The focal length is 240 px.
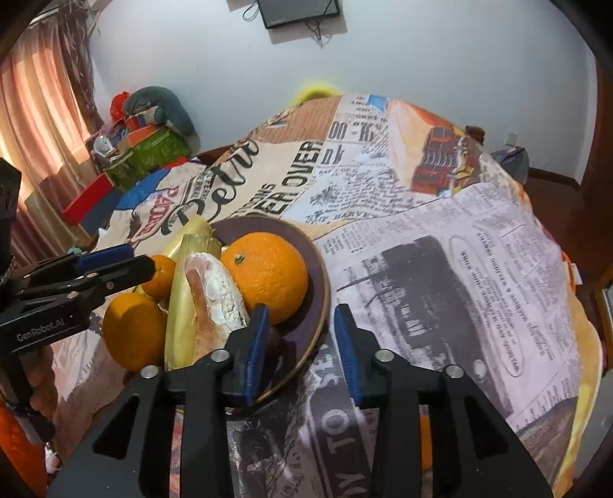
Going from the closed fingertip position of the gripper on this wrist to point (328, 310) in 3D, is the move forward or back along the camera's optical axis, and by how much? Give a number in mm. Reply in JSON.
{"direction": "forward", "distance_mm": 37}

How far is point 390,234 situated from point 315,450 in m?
0.181

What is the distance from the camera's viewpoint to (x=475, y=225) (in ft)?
0.621

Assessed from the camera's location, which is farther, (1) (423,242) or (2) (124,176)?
(2) (124,176)

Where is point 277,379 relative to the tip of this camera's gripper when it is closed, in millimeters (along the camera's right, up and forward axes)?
(-15, -40, 1)

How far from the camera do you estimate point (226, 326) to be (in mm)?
114

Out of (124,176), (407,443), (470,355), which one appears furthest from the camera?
(124,176)

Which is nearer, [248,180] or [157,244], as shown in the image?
[157,244]

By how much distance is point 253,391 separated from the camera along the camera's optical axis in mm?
70

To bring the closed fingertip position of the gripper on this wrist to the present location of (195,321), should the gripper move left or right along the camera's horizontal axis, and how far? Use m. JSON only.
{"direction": "left", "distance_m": 0.069}

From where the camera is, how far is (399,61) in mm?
859

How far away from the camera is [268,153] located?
16.66 inches

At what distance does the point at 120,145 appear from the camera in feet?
3.638

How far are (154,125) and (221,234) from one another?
1554 mm

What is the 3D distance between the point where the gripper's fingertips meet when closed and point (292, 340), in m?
0.031

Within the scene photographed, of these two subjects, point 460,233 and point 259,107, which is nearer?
point 460,233

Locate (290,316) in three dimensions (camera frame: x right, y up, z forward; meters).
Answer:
(-0.007, -0.044, 0.165)

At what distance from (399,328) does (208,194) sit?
1.173ft

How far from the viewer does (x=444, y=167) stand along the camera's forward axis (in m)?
0.276

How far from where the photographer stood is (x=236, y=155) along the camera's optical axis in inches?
16.10

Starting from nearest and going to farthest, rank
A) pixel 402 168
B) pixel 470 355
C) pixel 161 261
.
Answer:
1. pixel 470 355
2. pixel 161 261
3. pixel 402 168

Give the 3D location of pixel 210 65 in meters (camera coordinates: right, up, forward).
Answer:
(-0.545, 1.154, 1.033)

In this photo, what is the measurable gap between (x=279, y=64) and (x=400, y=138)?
1100mm

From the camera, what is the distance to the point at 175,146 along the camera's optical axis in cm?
136.7

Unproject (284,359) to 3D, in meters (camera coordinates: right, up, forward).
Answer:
(-0.010, -0.068, 0.142)

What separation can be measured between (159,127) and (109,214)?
2.575 feet
